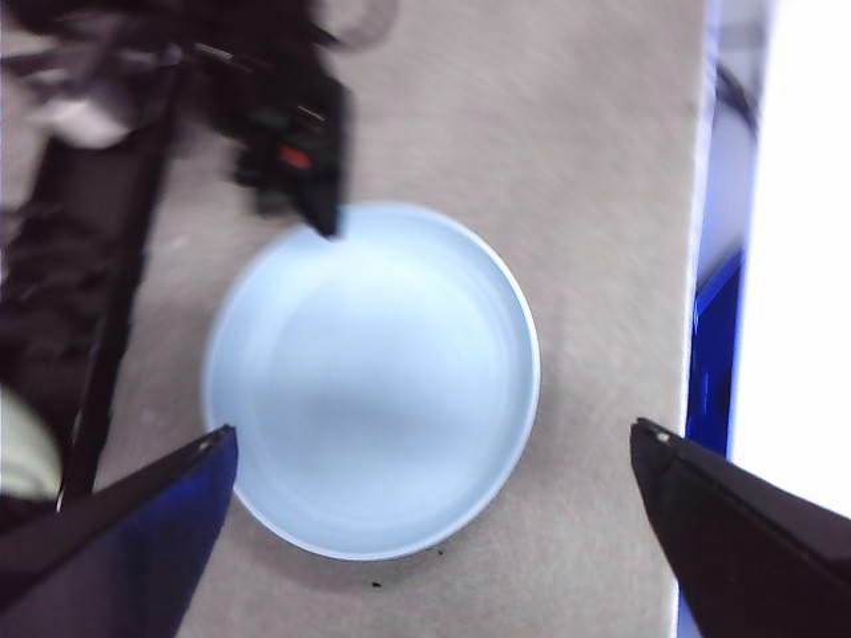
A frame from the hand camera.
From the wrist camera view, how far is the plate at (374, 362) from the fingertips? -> approx. 23.6 cm
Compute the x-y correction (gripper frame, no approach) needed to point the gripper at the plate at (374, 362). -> left by 3.7 cm, then down by 8.0 cm
